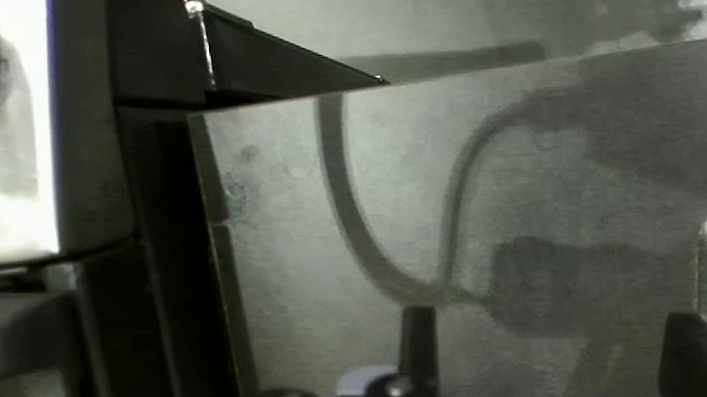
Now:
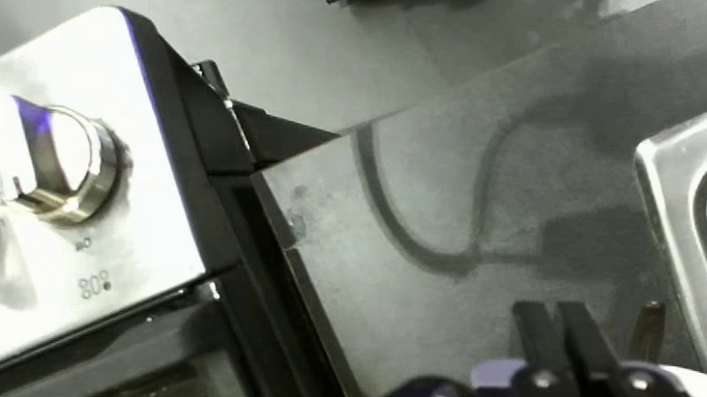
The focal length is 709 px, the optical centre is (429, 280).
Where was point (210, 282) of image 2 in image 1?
[66, 265]
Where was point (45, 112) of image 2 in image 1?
out of view
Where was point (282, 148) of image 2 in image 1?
[264, 81]
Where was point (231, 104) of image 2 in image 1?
[200, 8]
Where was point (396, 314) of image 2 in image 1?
[335, 345]
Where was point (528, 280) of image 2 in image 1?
[517, 348]
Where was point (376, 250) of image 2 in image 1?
[330, 257]
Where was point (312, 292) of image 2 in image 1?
[235, 288]
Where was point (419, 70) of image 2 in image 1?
[467, 13]
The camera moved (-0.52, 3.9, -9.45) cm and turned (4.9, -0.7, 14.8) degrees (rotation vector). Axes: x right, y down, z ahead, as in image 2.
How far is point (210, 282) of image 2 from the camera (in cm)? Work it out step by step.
In image 1: (66, 265)
Lens distortion: small
Corrected for the turn = (66, 265) rotated by (-4.9, 0.7, -14.8) degrees = (90, 417)
Disparity in y = 417 - 282 = 135 px
Pixels from centre = 417 - 280 = 137 px
Depth = (focal length · move down - pixels from centre · move ahead) / disparity = (709 · 3.9 - 137 · (-9.45)) / 135 = (2765.1 - (-1294.65)) / 135 = 4059.75 / 135 = 30.1 cm
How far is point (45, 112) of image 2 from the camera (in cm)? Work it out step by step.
In image 1: out of view, so can't triangulate
Estimated depth ≈ 29.1 cm
